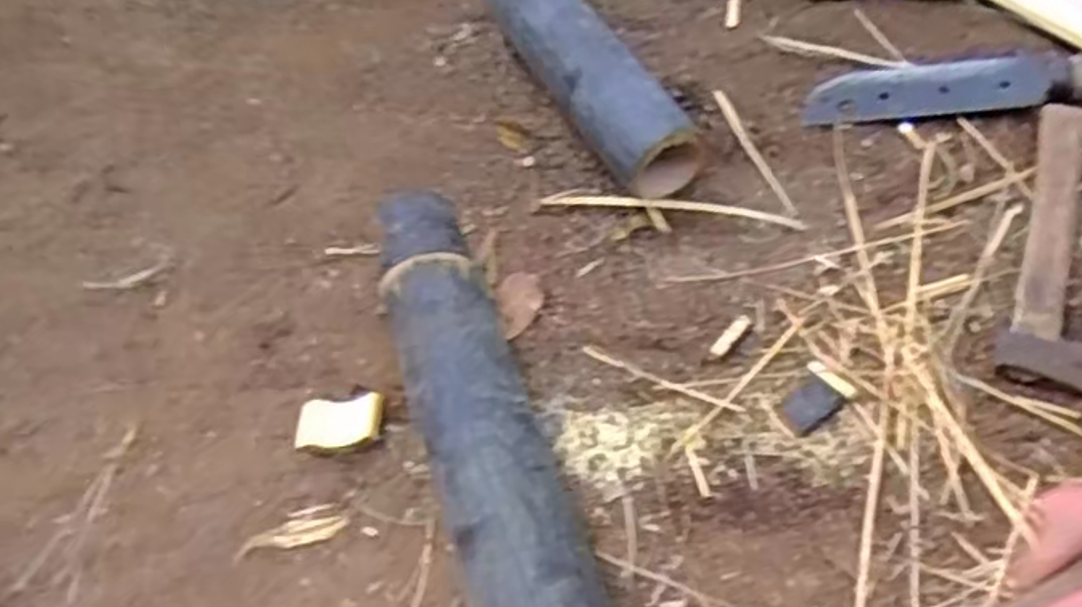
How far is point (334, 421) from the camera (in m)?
0.740
